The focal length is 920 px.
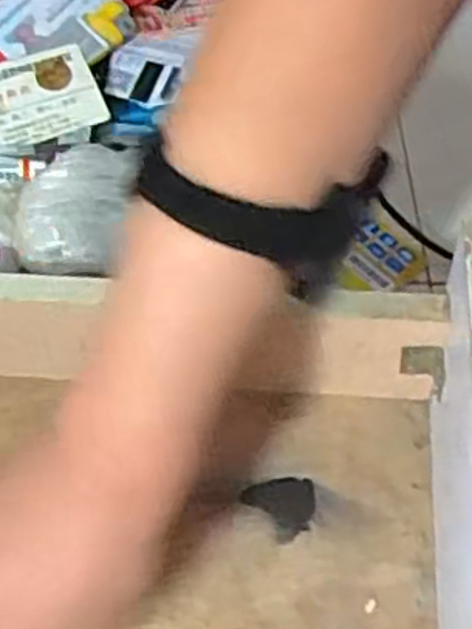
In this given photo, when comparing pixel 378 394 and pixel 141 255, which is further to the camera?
pixel 378 394

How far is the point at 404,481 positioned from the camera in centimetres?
46.3

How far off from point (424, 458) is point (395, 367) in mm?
50

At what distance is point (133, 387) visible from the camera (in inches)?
13.19

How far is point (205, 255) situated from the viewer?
31.0cm

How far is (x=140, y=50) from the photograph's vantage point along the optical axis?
0.564m

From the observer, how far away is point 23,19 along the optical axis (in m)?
0.539

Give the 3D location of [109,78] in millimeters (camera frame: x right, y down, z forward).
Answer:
(-78, -145, 553)

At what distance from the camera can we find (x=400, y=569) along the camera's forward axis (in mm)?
442

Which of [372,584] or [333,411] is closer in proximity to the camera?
[372,584]

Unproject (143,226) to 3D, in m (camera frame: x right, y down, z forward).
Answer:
(-0.032, -0.031, 0.317)

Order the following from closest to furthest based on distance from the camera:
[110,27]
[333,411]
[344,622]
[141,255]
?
[141,255]
[344,622]
[333,411]
[110,27]

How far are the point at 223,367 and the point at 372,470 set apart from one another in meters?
0.168

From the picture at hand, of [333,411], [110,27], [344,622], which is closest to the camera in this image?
[344,622]

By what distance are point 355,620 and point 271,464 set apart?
0.082 meters

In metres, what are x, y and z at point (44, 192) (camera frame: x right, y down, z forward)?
(-0.098, -0.063, 0.468)

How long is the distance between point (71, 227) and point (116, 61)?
144 mm

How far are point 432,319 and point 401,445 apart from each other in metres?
0.084

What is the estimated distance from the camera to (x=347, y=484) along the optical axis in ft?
1.518

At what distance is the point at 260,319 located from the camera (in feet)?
1.054

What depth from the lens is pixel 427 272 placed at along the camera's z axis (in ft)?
1.851

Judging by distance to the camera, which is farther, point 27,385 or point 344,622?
point 27,385

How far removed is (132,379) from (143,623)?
0.497 ft
